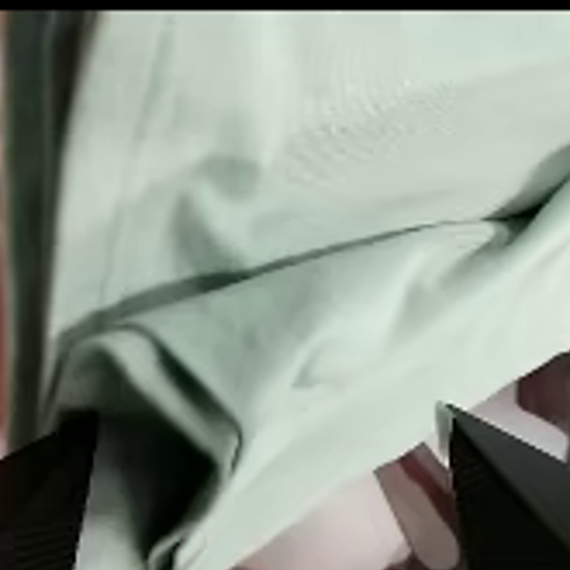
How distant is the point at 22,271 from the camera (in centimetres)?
14.6

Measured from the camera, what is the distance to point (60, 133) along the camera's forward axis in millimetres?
141

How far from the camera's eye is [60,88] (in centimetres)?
13.9

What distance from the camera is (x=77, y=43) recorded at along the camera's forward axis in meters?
0.137

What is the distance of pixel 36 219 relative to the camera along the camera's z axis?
144 millimetres

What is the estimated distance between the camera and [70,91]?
13.9cm

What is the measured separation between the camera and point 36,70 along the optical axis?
13.6 cm

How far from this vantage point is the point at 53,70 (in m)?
0.137

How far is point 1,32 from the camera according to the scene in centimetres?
13.1
